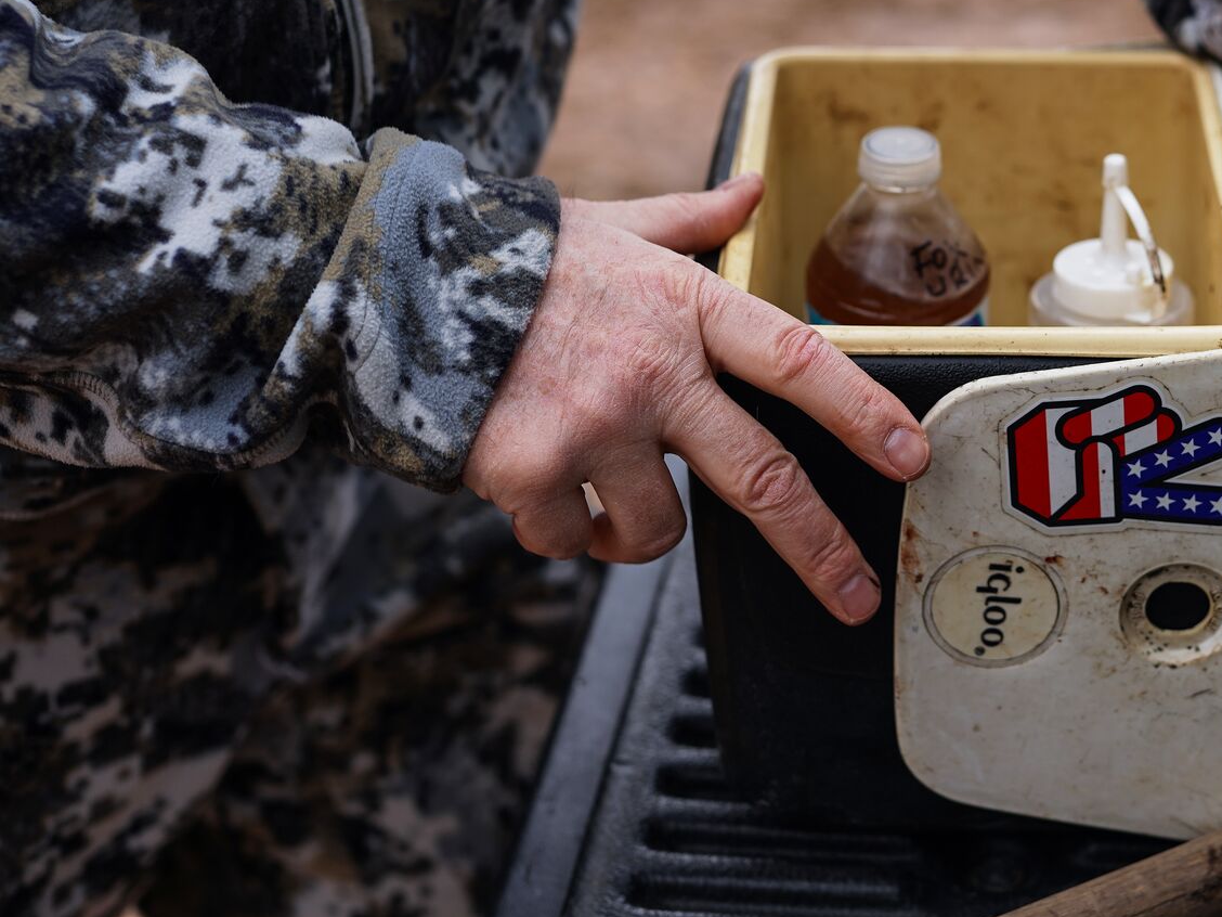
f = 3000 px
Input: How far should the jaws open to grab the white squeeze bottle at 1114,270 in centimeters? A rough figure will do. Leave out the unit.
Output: 6
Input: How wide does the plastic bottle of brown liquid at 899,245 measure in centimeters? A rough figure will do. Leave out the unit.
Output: 6
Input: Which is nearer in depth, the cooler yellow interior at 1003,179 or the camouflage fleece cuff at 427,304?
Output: camouflage fleece cuff
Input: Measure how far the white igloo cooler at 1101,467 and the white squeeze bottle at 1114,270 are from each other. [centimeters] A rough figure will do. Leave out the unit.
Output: 14
